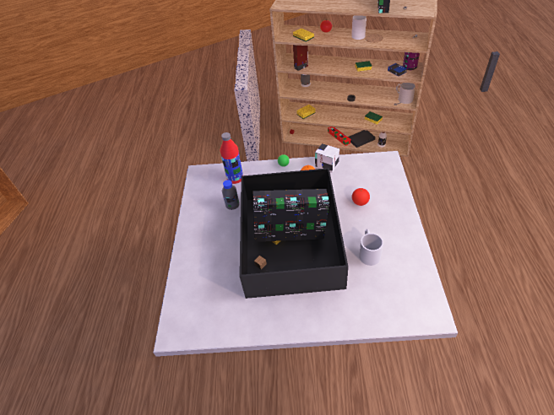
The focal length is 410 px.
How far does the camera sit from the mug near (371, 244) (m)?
1.29 meters
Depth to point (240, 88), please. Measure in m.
2.41 meters
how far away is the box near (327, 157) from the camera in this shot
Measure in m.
1.51 meters
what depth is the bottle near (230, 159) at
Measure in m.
1.47 meters
